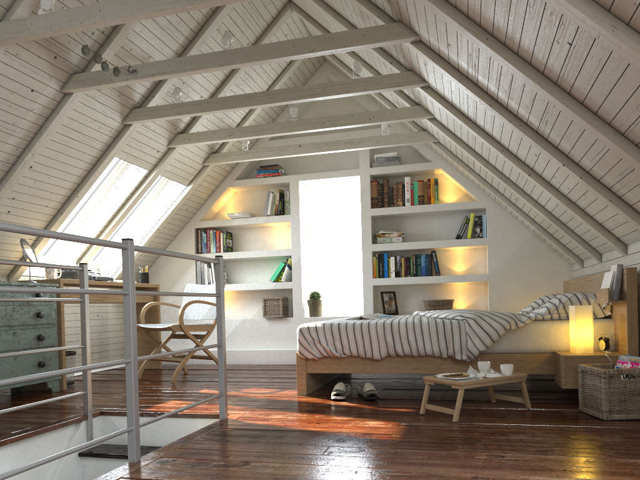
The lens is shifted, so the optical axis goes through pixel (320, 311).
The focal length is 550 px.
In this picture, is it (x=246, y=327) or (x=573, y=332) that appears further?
(x=246, y=327)

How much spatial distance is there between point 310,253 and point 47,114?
9.05ft

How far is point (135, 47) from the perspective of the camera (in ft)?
11.3

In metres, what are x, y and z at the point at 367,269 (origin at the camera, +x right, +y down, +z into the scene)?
(0.44, -0.40, 5.16)

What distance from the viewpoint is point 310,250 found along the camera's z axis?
18.1ft

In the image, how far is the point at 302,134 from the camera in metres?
5.52

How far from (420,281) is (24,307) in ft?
10.5

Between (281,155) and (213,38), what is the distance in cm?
115

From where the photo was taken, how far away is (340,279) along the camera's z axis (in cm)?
561

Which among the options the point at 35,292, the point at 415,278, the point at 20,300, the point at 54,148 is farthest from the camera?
the point at 415,278

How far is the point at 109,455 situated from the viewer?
2.86 m

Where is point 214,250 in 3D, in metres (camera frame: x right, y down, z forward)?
(-1.07, -0.62, 5.59)

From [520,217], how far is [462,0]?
260 cm

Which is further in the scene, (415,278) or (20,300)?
(415,278)

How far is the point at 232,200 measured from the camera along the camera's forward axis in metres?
5.73

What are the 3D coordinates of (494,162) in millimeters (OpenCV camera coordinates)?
(1179, -1007, 3709)

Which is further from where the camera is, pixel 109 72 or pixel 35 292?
pixel 109 72

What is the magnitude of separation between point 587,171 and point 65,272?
3.72 metres

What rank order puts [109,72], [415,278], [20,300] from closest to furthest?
[20,300] < [109,72] < [415,278]

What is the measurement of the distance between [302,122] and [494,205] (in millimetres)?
1895

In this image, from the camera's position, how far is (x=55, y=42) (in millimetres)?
3006

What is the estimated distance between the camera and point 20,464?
8.47 ft

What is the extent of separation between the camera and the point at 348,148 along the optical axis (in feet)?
15.3
